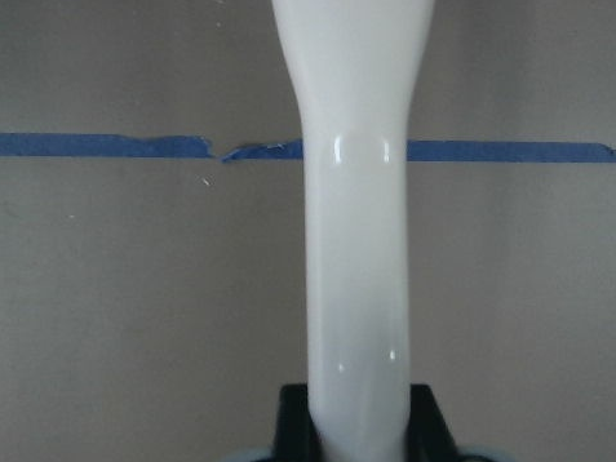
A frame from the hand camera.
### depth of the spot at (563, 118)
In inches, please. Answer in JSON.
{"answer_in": 10.9}

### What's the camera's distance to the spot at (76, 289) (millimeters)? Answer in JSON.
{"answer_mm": 281}

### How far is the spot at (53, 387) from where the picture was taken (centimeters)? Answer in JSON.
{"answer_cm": 29.8}

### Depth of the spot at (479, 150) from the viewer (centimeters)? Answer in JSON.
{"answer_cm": 27.8}

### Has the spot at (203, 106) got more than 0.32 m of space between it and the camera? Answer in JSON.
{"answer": false}

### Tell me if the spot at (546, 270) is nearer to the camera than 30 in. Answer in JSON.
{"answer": true}

